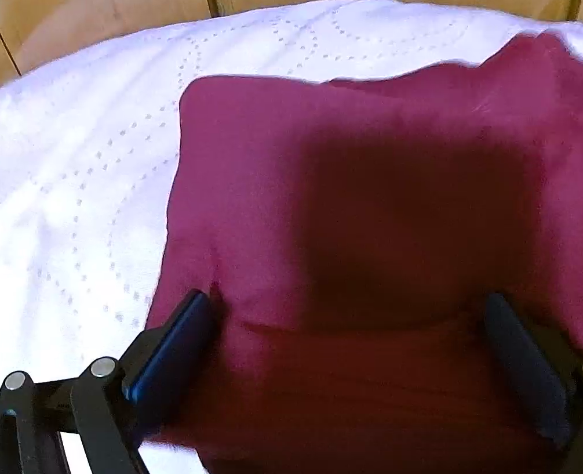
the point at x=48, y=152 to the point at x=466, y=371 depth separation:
13.8cm
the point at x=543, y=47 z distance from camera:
13.8cm
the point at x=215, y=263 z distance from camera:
12.6cm
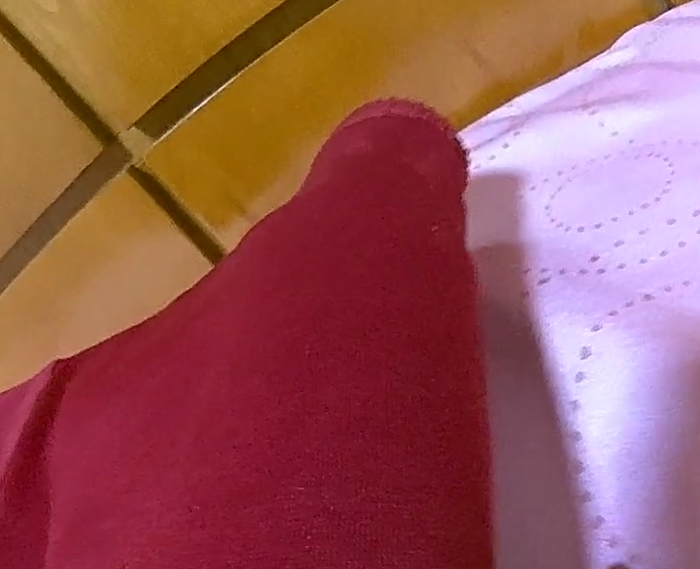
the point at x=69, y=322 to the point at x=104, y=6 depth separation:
10.8cm
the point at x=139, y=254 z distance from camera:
47.8cm
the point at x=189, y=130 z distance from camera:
43.8cm
